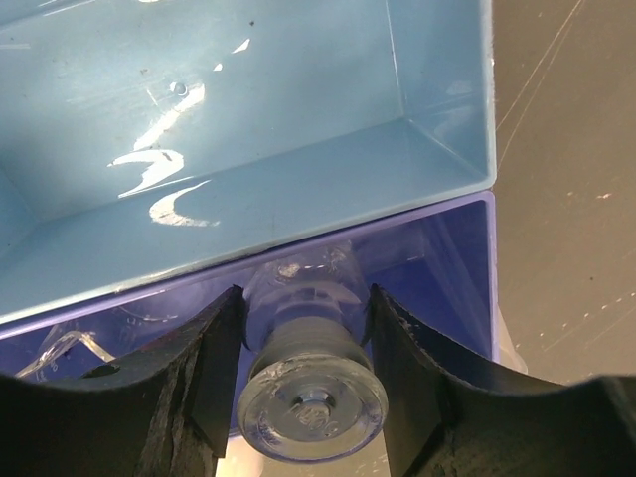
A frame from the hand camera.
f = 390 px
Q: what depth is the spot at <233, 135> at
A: 0.152 meters
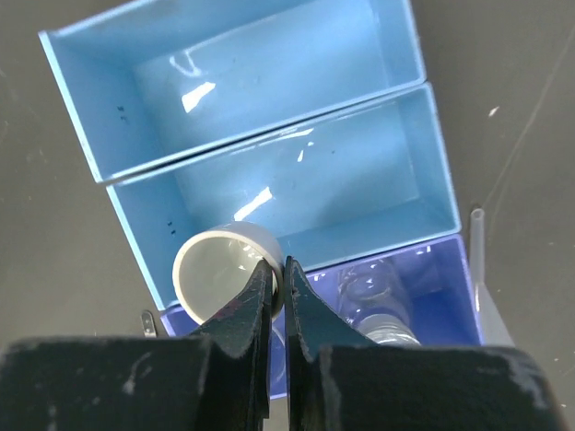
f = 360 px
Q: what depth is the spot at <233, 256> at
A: 0.163 meters
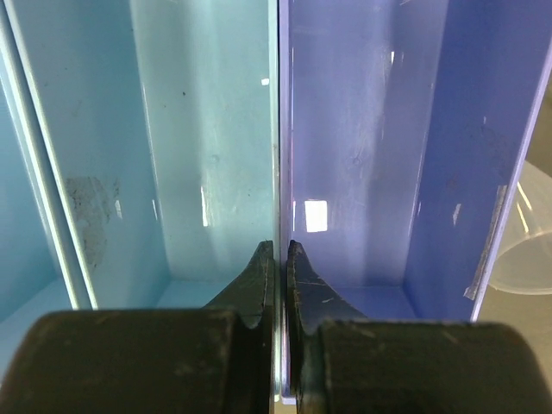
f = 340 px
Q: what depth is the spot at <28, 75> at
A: 0.113 meters
